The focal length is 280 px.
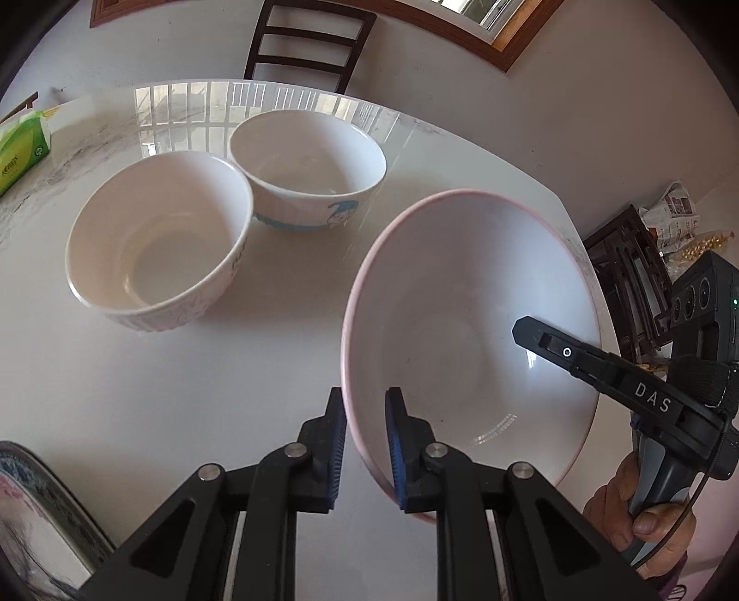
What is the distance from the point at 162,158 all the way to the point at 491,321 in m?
0.238

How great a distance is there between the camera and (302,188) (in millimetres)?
231

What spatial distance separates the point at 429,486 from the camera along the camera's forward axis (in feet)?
0.218

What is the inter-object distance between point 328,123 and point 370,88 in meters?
0.851

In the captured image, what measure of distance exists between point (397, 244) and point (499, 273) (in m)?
0.077

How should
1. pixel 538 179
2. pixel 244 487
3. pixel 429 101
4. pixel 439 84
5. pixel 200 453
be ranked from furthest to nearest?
1. pixel 538 179
2. pixel 429 101
3. pixel 439 84
4. pixel 200 453
5. pixel 244 487

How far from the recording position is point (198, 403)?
14.1 cm

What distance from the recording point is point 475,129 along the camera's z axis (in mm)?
910

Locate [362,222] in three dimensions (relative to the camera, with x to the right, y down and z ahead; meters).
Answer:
(-0.001, -0.085, 0.239)

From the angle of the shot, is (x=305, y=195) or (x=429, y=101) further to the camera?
(x=429, y=101)

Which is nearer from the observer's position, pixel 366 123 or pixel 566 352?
pixel 566 352

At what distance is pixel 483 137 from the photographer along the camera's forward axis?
0.942 meters

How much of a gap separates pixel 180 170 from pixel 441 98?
105.2cm

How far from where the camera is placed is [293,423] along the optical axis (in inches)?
6.21

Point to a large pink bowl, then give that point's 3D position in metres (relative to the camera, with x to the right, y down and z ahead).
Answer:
(467, 323), at (0.066, 0.003, 0.173)

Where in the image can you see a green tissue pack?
(18, 153)

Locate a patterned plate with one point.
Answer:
(27, 508)

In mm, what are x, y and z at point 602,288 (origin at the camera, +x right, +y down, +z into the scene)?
(1863, -242, 1630)

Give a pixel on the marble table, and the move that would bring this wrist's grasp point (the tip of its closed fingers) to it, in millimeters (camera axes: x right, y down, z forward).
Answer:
[184,370], offset (-108, -4, 15)

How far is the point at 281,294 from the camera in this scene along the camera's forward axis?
0.187 meters

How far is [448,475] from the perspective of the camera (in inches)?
2.54

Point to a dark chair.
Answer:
(304, 41)
